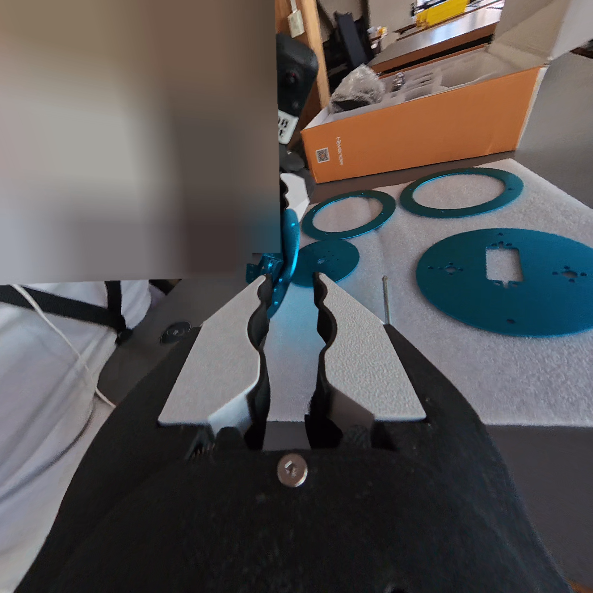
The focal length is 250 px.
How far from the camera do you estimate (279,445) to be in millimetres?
153

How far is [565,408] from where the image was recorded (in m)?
0.123

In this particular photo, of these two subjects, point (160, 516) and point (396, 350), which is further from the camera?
point (396, 350)

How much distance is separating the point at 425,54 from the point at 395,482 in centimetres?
153.0

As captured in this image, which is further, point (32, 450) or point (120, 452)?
point (32, 450)

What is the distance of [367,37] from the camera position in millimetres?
2333

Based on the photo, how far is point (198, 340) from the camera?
87mm

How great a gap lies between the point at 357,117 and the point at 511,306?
1.050 ft

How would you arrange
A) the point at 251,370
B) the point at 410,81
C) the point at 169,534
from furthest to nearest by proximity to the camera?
the point at 410,81 → the point at 251,370 → the point at 169,534

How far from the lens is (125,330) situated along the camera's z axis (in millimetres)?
273

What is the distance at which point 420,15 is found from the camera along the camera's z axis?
236.7cm

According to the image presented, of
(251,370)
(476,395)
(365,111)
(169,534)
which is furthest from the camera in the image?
(365,111)

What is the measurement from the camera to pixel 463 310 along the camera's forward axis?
177mm

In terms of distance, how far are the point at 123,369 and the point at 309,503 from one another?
0.266 meters

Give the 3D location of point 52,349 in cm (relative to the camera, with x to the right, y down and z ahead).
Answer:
(-21.2, 4.6, 21.6)

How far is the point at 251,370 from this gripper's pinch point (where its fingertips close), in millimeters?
86

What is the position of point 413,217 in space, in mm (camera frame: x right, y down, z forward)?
(131, -88, 278)

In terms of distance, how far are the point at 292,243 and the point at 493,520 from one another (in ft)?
0.433

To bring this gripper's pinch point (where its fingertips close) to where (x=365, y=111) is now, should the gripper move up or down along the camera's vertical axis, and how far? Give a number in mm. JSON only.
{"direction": "up", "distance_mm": 323}

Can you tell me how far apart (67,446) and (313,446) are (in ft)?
0.751

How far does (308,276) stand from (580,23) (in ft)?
1.207

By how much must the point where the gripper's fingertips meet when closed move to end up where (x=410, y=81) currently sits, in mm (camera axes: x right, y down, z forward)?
(235, -429, 359)

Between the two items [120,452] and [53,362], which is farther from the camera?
[53,362]

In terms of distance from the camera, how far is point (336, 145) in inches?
15.09

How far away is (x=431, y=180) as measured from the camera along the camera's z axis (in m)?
0.324

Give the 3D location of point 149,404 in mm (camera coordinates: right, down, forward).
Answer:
(-39, 29, 67)

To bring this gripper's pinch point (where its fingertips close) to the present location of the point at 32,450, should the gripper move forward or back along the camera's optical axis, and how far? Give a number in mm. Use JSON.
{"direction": "forward", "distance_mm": 51}
